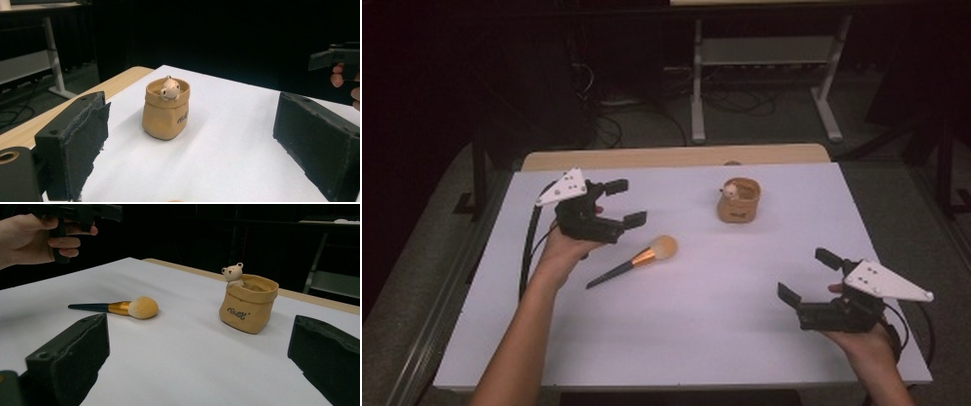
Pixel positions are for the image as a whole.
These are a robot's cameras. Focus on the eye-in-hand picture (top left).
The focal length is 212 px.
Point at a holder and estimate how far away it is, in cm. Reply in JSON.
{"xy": [166, 109], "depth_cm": 32.0}
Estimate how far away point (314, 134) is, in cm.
6.8
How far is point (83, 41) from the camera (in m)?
2.260
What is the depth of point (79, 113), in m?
0.070
